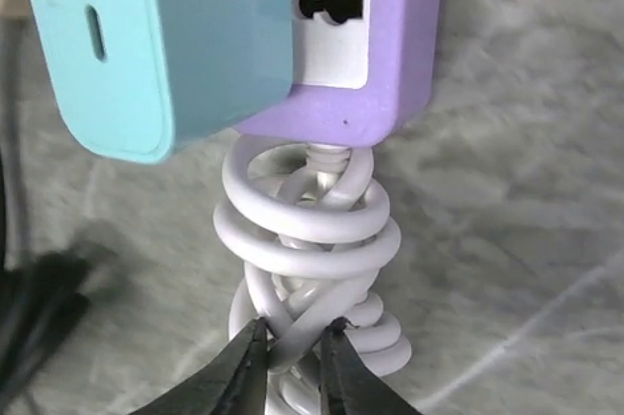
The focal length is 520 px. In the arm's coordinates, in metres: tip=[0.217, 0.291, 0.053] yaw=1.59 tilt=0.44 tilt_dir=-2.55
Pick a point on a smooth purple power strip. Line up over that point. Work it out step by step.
Smooth purple power strip: at (318, 115)
Where the gripper would land: (293, 333)
Gap right in the picture ≈ 0.005 m
Gap up in the picture ≈ 0.061 m
Picture right, in the arm's axes = (cos(yaw), sin(yaw)) = (cos(1.59), sin(1.59)) = (-0.019, 1.000)
Picture up, in the arm's axes = (-sin(yaw), cos(yaw)) = (-1.000, -0.019)
Move = gap right · picture right + gap up · picture up = 0.005 · (-0.019, 1.000) + 0.061 · (-1.000, -0.019) = (-0.061, 0.004) m
Goal = tip + move = (0.217, 0.291) + (-0.061, 0.004) = (0.156, 0.295) m
Length of the move = √((-0.061)² + 0.004²) = 0.061 m
Lined up before the move (within 0.02 m)? 0.061 ≥ 0.02, so no
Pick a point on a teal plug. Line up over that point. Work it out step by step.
Teal plug: at (166, 45)
Where the gripper would land: (293, 333)
Gap right in the picture ≈ -0.007 m
Gap up in the picture ≈ 0.080 m
Picture right, in the arm's axes = (cos(yaw), sin(yaw)) = (cos(1.59), sin(1.59)) = (-0.019, 1.000)
Picture up, in the arm's axes = (-sin(yaw), cos(yaw)) = (-1.000, -0.019)
Move = gap right · picture right + gap up · picture up = -0.007 · (-0.019, 1.000) + 0.080 · (-1.000, -0.019) = (-0.080, -0.009) m
Goal = tip + move = (0.217, 0.291) + (-0.080, -0.009) = (0.137, 0.282) m
Length of the move = √((-0.080)² + (-0.009)²) = 0.081 m
Lined up before the move (within 0.02 m)? 0.081 ≥ 0.02, so no
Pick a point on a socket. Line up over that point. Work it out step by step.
Socket: at (362, 75)
Where the gripper would land: (293, 333)
Gap right in the picture ≈ 0.016 m
Gap up in the picture ≈ 0.070 m
Picture right, in the arm's axes = (cos(yaw), sin(yaw)) = (cos(1.59), sin(1.59)) = (-0.019, 1.000)
Picture up, in the arm's axes = (-sin(yaw), cos(yaw)) = (-1.000, -0.019)
Move = gap right · picture right + gap up · picture up = 0.016 · (-0.019, 1.000) + 0.070 · (-1.000, -0.019) = (-0.070, 0.015) m
Goal = tip + move = (0.217, 0.291) + (-0.070, 0.015) = (0.147, 0.306) m
Length of the move = √((-0.070)² + 0.015²) = 0.072 m
Lined up before the move (within 0.02 m)? 0.072 ≥ 0.02, so no
